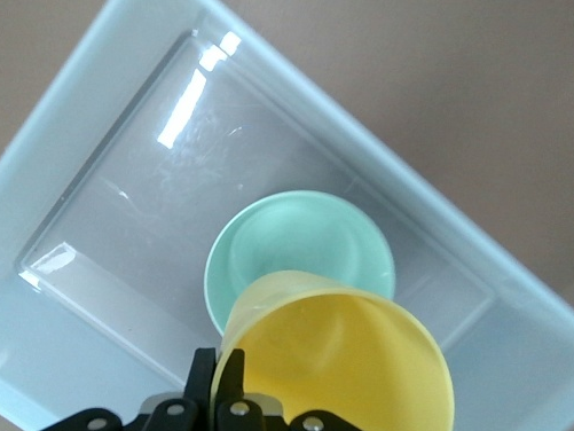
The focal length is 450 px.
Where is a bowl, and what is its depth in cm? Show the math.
Position in the image: (300, 242)
Endpoints: (205, 273), (383, 235)
Size in the image = √((383 − 205)² + (273 − 235)²) = 182 px
Actual size ≈ 12.3 cm
Distance from the camera = focal length × actual size / size in the image = 450 × 12.3 / 182 = 30.4 cm
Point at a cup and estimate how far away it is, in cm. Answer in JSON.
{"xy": [358, 375], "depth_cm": 19.5}
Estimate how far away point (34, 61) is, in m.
0.299
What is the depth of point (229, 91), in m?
0.302
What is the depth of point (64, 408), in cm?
26.6
